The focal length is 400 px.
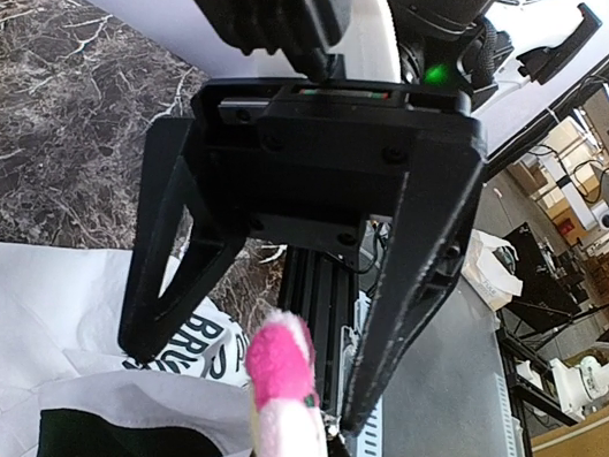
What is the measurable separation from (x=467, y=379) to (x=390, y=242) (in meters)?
0.609

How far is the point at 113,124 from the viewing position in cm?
40.9

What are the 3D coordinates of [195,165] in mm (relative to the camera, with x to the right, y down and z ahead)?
(-37, -22, 129)

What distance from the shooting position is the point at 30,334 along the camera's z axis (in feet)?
0.723

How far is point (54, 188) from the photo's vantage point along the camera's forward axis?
0.314 metres

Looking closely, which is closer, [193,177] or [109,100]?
[193,177]

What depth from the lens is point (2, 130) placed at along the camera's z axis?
0.990 ft

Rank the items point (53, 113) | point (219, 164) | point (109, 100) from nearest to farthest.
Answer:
1. point (219, 164)
2. point (53, 113)
3. point (109, 100)

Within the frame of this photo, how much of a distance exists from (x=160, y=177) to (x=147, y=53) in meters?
0.528

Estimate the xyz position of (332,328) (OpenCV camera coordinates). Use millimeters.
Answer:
(33, 117, 452)

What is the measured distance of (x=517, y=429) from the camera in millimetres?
616

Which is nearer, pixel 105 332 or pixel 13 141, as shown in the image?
pixel 105 332

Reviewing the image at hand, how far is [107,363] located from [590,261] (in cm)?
528.9

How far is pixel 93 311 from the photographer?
271 millimetres

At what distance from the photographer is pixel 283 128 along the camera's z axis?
0.401 ft

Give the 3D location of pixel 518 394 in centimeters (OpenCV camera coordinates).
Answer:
(44.9, 33.6, 68.8)

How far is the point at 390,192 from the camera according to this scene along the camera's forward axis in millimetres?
141

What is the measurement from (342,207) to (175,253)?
0.855 ft

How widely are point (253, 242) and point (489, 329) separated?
585 millimetres

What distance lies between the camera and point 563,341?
3.316 m

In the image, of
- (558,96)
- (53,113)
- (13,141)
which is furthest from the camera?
(558,96)

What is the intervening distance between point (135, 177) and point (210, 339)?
0.209 meters

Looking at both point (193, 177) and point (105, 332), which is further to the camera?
point (105, 332)
